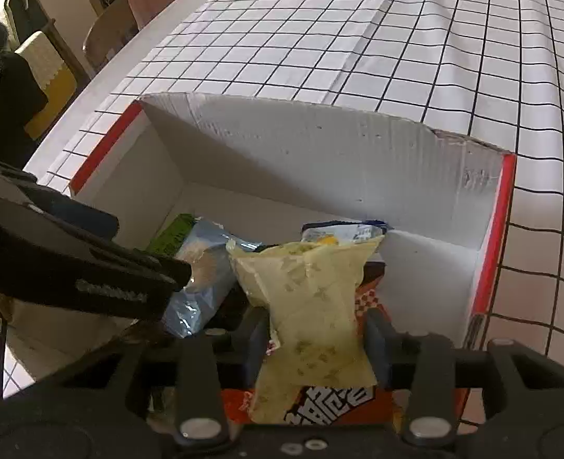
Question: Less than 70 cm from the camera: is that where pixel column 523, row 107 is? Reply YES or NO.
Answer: YES

